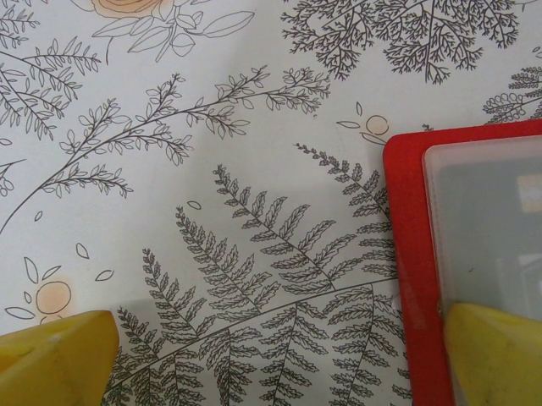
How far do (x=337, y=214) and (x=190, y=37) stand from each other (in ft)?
0.285

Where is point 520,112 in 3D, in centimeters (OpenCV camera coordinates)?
(8.2, -3.0, 10.8)

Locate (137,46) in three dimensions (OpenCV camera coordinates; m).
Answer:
(-0.053, -0.061, 0.127)

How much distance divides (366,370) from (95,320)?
0.257 feet

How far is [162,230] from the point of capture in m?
0.113

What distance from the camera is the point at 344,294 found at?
0.340ft

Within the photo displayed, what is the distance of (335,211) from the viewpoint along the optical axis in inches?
4.27

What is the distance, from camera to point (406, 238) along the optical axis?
0.099 metres

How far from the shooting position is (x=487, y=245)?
94 millimetres

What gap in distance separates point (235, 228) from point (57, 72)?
3.76 inches

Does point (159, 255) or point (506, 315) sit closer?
point (506, 315)

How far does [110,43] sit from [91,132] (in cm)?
3.7

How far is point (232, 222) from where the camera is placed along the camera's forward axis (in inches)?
4.38

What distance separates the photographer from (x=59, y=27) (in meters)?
0.132

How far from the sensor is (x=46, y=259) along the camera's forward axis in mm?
115

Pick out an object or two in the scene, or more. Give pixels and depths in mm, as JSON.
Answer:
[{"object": "floral desk", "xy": [169, 178], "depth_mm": 116}]

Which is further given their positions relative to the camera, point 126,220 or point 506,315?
point 126,220

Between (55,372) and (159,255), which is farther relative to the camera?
(159,255)
